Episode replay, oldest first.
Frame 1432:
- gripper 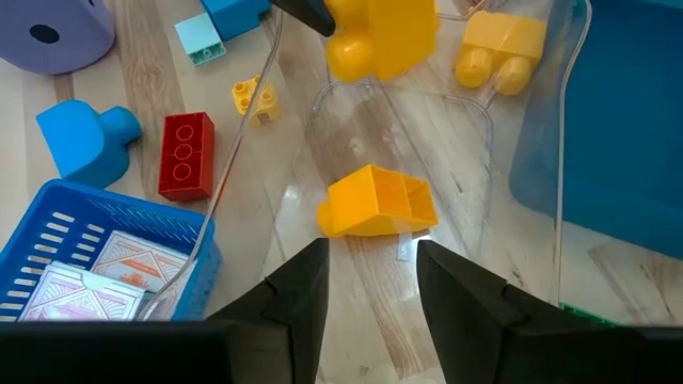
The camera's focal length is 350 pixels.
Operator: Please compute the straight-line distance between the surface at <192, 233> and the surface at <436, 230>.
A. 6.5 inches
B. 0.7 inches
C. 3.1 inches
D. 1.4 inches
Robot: A
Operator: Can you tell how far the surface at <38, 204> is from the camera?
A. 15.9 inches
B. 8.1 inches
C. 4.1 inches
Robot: B
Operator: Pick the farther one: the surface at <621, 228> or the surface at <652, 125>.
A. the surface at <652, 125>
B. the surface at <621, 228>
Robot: A
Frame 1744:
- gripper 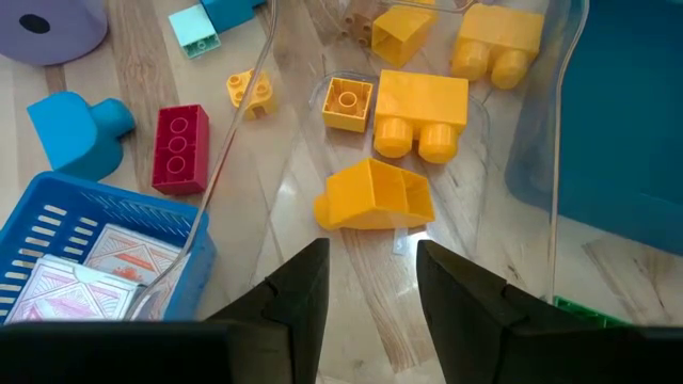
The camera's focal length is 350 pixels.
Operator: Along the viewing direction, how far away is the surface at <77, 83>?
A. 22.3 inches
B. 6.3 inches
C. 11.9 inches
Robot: C
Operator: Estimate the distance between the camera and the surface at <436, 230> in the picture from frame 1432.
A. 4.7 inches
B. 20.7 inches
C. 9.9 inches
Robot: C
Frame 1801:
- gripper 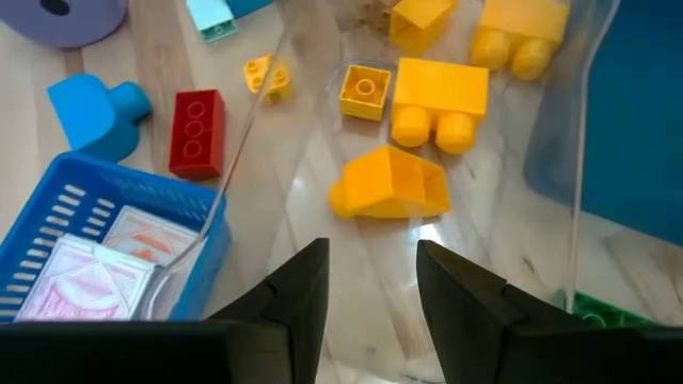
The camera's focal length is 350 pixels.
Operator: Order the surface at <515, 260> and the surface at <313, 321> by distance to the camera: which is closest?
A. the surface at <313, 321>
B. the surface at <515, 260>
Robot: A
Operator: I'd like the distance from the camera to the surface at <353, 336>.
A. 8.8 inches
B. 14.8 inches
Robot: A
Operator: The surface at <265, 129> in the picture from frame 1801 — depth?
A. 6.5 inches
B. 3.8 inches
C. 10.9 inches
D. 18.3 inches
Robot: C
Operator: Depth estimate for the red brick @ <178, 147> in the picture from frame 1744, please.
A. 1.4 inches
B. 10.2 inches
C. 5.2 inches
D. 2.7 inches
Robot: B
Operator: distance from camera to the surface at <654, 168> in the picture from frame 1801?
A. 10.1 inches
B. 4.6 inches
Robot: A
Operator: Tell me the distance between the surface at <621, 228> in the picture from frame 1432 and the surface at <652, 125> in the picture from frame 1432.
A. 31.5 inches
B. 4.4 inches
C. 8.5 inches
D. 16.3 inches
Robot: B
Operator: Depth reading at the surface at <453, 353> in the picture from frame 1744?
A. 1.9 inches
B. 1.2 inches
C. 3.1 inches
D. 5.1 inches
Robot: C
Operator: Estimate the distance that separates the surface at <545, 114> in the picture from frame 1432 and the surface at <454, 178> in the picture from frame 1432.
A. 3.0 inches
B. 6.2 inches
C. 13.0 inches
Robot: A
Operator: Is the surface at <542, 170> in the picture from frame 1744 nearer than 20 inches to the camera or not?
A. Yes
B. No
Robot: A
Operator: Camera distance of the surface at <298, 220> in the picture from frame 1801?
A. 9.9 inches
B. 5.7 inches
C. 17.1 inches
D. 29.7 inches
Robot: A
